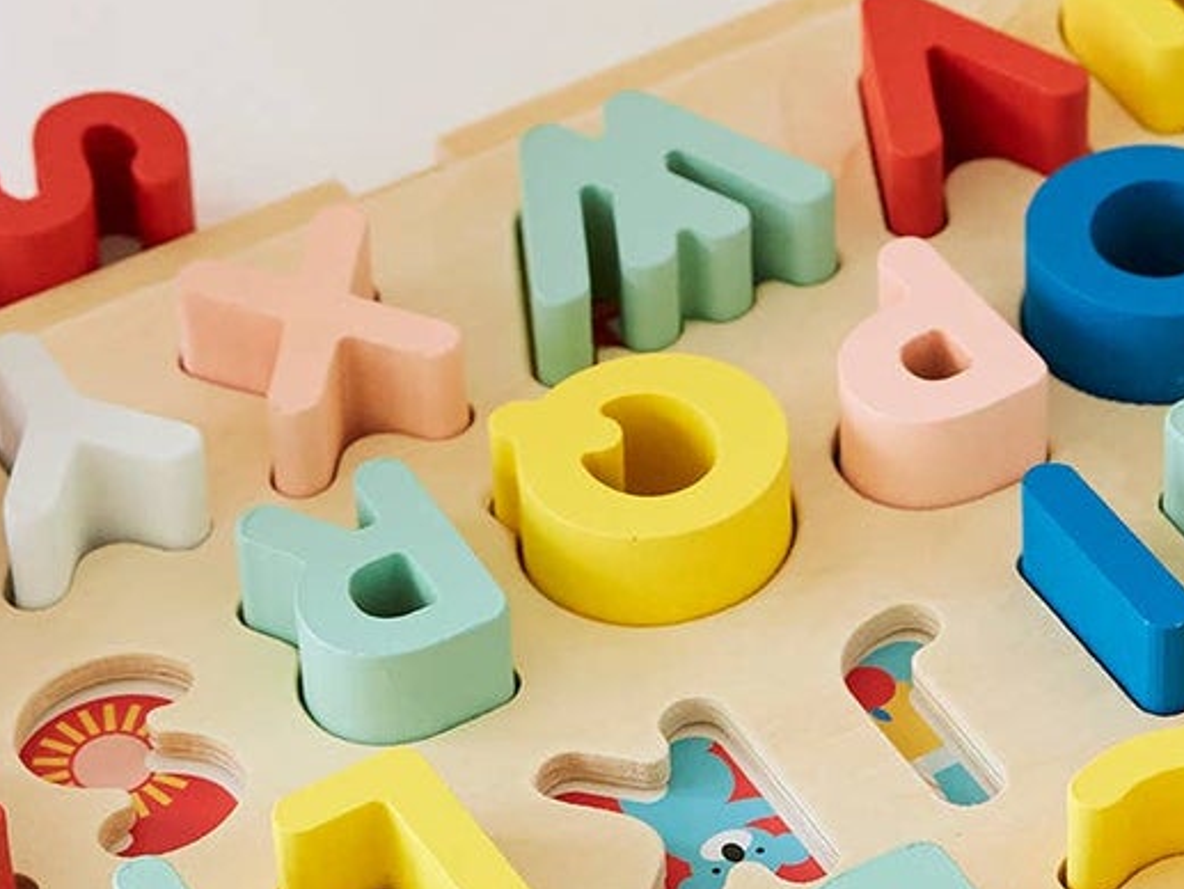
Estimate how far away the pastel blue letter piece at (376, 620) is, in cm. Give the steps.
Edges: (270, 498), (435, 735)
Actual span ≈ 3.7 cm
Apparent span = √((435 - 270)² + (735 - 498)²) = 289 px
Focal length ≈ 4340 px
Distance = focal length · actual span / apparent span = 4340 · 3.7 / 289 = 55.6 cm
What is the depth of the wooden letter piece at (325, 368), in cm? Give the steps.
Edges: (180, 276), (464, 430)
Actual span ≈ 4.5 cm
Apparent span = √((464 - 180)² + (430 - 276)²) = 323 px
Distance = focal length · actual span / apparent span = 4340 · 4.5 / 323 = 60.5 cm
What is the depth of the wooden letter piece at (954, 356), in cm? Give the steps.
Edges: (925, 240), (925, 509)
Actual span ≈ 3.7 cm
Apparent span = 509 - 240 = 269 px
Distance = focal length · actual span / apparent span = 4340 · 3.7 / 269 = 59.7 cm
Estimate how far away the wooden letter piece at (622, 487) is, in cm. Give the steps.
Edges: (491, 487), (792, 487)
Actual span ≈ 4.0 cm
Apparent span = 792 - 491 = 301 px
Distance = focal length · actual span / apparent span = 4340 · 4.0 / 301 = 57.7 cm
